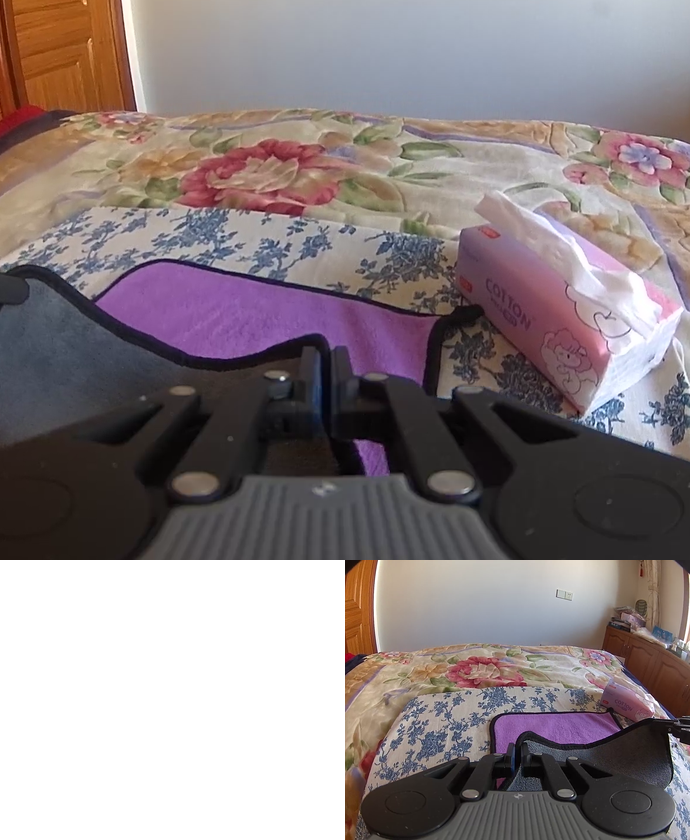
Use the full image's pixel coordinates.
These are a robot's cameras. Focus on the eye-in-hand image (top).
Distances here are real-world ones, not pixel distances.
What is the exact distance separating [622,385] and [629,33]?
143.2 cm

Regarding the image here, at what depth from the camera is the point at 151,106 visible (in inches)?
71.36

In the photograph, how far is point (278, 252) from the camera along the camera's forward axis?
0.41 metres

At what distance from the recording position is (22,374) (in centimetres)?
18.4

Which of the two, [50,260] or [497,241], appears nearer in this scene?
[497,241]

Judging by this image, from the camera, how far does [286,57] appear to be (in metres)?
1.50

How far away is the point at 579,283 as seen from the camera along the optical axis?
21.9cm

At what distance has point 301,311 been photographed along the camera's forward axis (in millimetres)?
322

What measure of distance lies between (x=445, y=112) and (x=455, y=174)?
3.211 feet

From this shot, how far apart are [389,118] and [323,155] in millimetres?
172

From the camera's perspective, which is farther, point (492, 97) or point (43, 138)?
point (492, 97)

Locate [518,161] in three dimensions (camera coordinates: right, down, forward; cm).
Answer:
(26.7, -17.8, 60.9)

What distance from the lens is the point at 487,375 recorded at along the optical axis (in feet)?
0.88

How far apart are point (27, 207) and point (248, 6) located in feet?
4.21

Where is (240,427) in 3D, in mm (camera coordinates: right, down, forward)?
(-18, 26, 72)

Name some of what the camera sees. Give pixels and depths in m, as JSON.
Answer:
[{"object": "pink tissue pack", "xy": [570, 316], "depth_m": 0.226}, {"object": "bed", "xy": [285, 236], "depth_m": 0.426}]

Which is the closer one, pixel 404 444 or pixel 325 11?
pixel 404 444

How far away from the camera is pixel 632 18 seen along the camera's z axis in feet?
3.32
